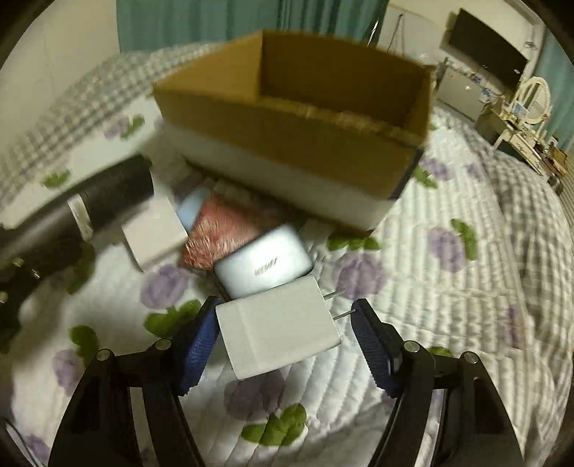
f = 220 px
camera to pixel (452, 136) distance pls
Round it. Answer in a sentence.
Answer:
Pixel (452, 136) sits about 28cm away.
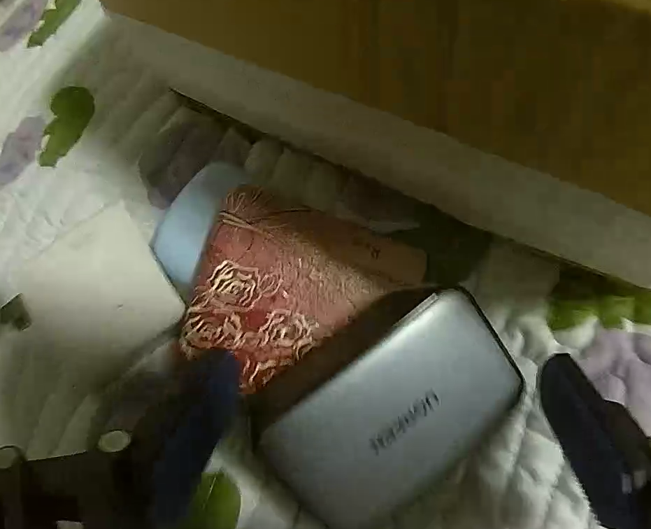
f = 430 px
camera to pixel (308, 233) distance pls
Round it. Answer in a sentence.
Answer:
Pixel (308, 233) sits about 13cm away.
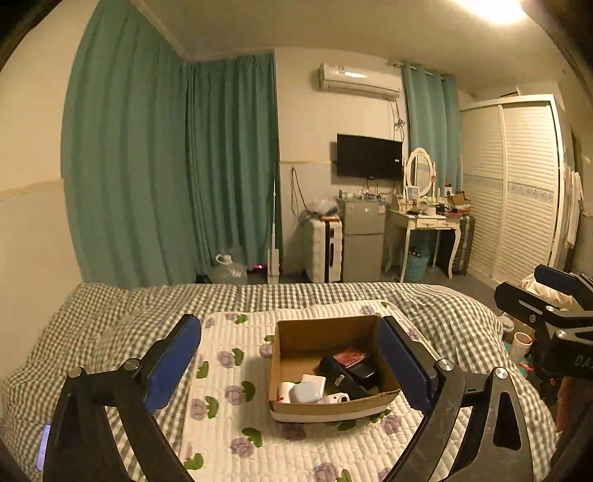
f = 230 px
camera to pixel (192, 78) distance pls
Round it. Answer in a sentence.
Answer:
Pixel (192, 78) sits about 168cm away.
